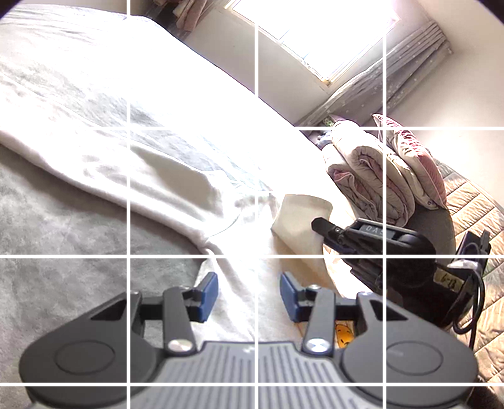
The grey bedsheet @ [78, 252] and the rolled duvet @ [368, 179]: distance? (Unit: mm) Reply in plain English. 1064 millimetres
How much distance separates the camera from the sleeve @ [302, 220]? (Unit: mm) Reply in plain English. Estimated at 275 millimetres.
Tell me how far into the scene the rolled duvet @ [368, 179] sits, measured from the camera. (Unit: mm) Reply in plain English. It's about 943 millimetres away.
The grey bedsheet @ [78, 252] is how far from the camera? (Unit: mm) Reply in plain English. Its depth is about 126 millimetres.
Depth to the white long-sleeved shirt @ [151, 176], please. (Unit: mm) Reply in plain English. I'd estimate 225 millimetres.
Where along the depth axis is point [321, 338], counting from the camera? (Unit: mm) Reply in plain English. 64 millimetres.
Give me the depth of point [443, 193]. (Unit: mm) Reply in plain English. 915 millimetres.
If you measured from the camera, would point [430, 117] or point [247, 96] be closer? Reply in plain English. Point [247, 96] is nearer the lens.
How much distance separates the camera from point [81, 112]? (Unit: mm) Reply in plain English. About 202 millimetres.
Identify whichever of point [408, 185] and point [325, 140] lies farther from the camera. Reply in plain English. Point [325, 140] is further away.
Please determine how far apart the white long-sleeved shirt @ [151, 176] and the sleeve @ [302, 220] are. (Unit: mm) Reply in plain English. Best guess: 177 millimetres.
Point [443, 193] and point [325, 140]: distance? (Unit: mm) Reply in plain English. Approximately 970 millimetres.
